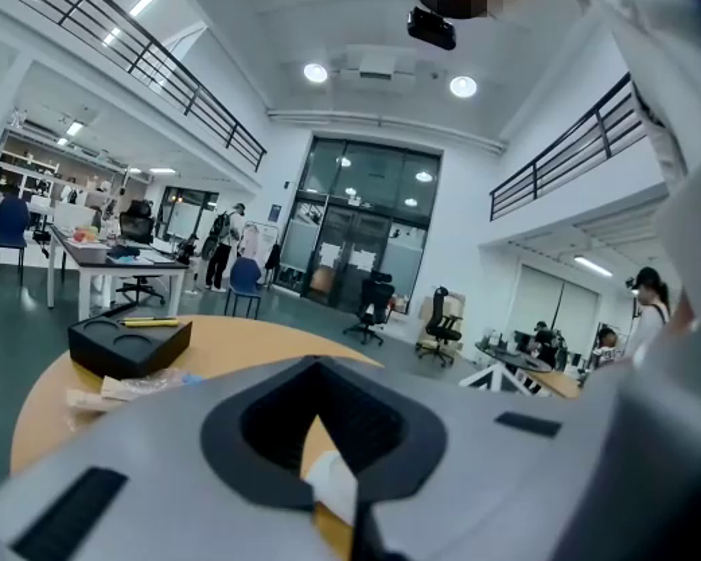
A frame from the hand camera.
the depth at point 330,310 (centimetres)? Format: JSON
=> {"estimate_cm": 452.4}
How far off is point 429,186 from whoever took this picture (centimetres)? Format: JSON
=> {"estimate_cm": 437.7}
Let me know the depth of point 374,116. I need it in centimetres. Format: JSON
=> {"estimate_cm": 370.4}
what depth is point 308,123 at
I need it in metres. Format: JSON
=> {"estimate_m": 4.018}
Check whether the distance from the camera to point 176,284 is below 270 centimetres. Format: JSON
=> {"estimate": true}
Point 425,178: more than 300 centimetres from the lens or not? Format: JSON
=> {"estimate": true}
